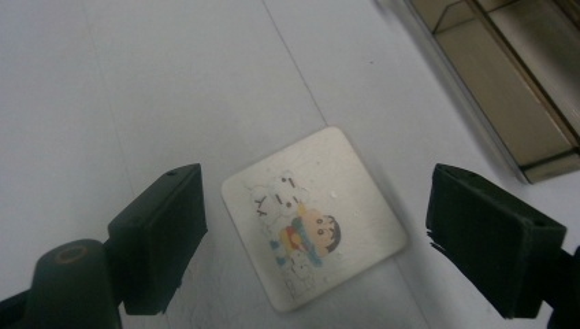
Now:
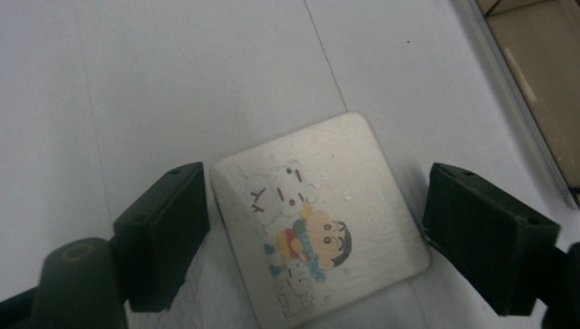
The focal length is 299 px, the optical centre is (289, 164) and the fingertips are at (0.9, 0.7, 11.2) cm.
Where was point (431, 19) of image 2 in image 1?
[389, 42]
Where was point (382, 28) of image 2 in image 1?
[348, 54]
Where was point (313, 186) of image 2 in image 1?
[304, 189]
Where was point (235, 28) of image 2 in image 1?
[229, 70]
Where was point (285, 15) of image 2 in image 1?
[268, 54]
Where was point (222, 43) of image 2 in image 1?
[220, 83]
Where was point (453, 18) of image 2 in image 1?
[407, 38]
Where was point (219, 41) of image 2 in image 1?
[217, 82]
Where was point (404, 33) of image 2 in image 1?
[367, 56]
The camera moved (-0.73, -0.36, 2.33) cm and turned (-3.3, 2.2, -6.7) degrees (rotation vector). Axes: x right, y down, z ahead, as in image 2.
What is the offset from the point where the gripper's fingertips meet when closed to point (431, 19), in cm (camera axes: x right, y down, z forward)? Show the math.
Same point in image 1: (389, 42)
Lens distortion: small
With the camera's turn undone = (389, 42) rotated by (3.3, -2.2, 6.7) degrees = (393, 35)
Shift in x = 393 − 431 = -38 px
Pixels from centre = 393 − 289 = 104 px
Depth = (focal length × move right − pixels from centre × move ahead) / shift = (299 × (-0.73) − 104 × 2.33) / (-38) = (-218.27 − 242.32) / (-38) = -460.59 / (-38) = 12.1 cm
Right of the camera = (x − centre x) × depth / focal length = (431 − 289) × 12.1 / 299 = 5.7 cm
Down from the camera = (y − centre y) × depth / focal length = (19 − 164) × 12.1 / 299 = -5.9 cm
From the fingertips = (right, down, depth) − fingertips = (5.7, -5.9, 12.1) − (0.9, 0.7, 11.2) = (4.8, -6.6, 0.9) cm
Would closing now pinch that exact spot? no
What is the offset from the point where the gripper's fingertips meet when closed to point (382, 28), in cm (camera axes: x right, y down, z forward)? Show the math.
Same point in image 1: (348, 54)
Lens distortion: small
With the camera's turn undone = (348, 54) rotated by (3.3, -2.2, 6.7) degrees = (351, 42)
Shift in x = 351 − 382 = -31 px
Pixels from centre = 351 − 289 = 62 px
Depth = (focal length × move right − pixels from centre × move ahead) / shift = (299 × (-0.73) − 62 × 2.33) / (-31) = (-218.27 − 144.46) / (-31) = -362.73 / (-31) = 11.7 cm
Right of the camera = (x − centre x) × depth / focal length = (382 − 289) × 11.7 / 299 = 3.6 cm
Down from the camera = (y − centre y) × depth / focal length = (28 − 164) × 11.7 / 299 = -5.3 cm
From the fingertips = (right, down, depth) − fingertips = (3.6, -5.3, 11.7) − (0.9, 0.7, 11.2) = (2.7, -6.0, 0.5) cm
Would closing now pinch that exact spot? no
